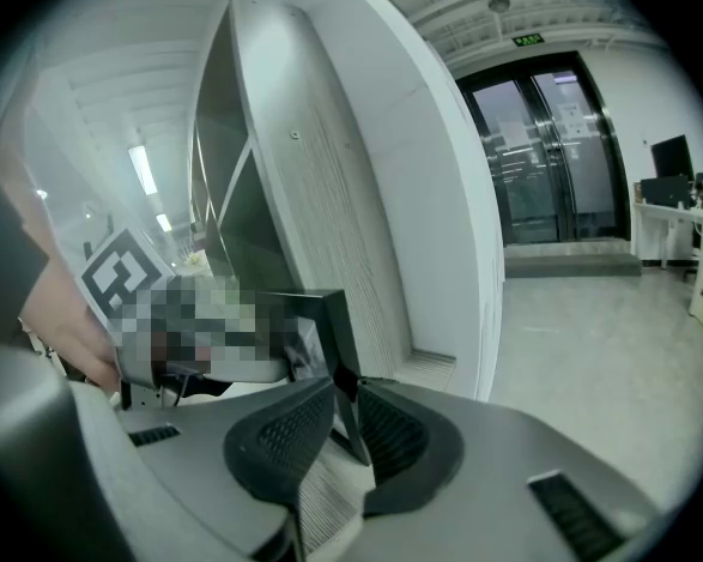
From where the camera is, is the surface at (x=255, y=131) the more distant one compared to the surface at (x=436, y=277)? Nope
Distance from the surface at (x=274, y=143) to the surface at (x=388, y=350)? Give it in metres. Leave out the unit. 0.234
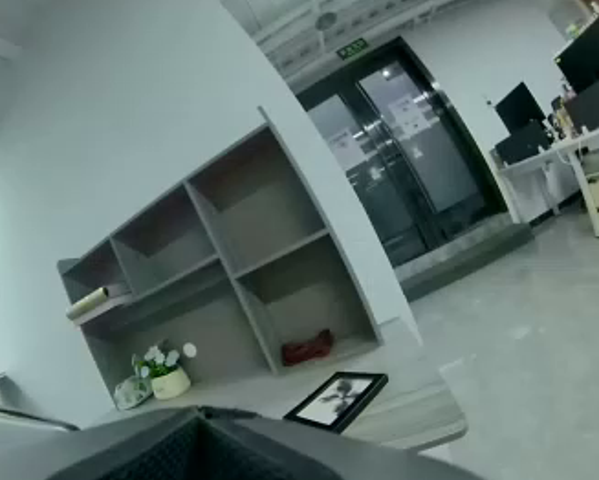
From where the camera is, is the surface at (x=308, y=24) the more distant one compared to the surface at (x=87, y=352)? Yep
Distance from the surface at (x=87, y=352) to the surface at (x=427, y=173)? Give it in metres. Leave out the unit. 3.791
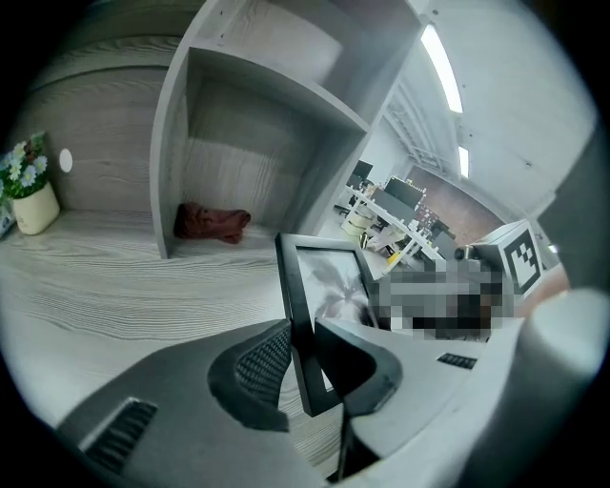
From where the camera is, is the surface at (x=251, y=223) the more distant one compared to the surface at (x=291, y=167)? Yep
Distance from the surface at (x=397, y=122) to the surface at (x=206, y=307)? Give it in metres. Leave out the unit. 4.506
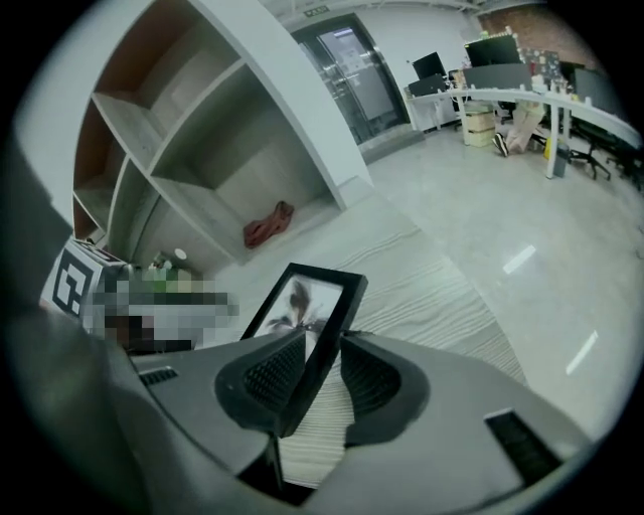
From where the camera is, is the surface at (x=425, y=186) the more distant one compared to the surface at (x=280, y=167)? Yep
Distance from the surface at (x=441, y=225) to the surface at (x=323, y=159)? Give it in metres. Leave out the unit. 1.107
